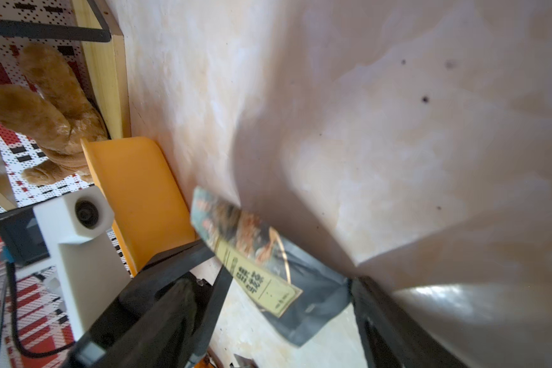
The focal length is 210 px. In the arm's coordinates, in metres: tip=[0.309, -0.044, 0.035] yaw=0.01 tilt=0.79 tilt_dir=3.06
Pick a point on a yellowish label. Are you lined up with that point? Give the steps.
Yellowish label: pixel (267, 287)
Spot straight below the gripper: (287, 283)
Error right in the picture ≈ -0.009 m
Error up in the picture ≈ -0.008 m
Picture right, in the arm's axes = (cos(yaw), sin(yaw)) = (cos(0.01), sin(0.01)) = (1.000, 0.010)
Picture up, in the arm's axes = (-sin(yaw), cos(yaw)) = (-0.010, 1.000)
Move = error right × picture right + error up × picture up = -0.009 × (1.000, 0.010) + (-0.008) × (-0.010, 1.000) = (-0.009, -0.008) m
New position = tip + move = (0.309, -0.044) + (-0.009, -0.008) = (0.300, -0.052) m
Length of the move = √((-0.009)² + (-0.008)²) = 0.012 m
Lined up (within 0.02 m)? 0.012 < 0.02, so yes
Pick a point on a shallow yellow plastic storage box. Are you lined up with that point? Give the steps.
Shallow yellow plastic storage box: pixel (133, 178)
Spot straight below the gripper: (287, 283)
Error right in the picture ≈ -0.190 m
Error up in the picture ≈ -0.004 m
Picture right, in the arm's axes = (cos(yaw), sin(yaw)) = (cos(0.01), sin(0.01)) = (1.000, 0.010)
Picture up, in the arm's axes = (-sin(yaw), cos(yaw)) = (-0.010, 1.000)
Move = error right × picture right + error up × picture up = -0.190 × (1.000, 0.010) + (-0.004) × (-0.010, 1.000) = (-0.190, -0.006) m
New position = tip + move = (0.309, -0.044) + (-0.190, -0.006) = (0.119, -0.050) m
Length of the move = √((-0.190)² + (-0.006)²) = 0.190 m
Lined up (within 0.02 m)? 0.190 ≥ 0.02, so no
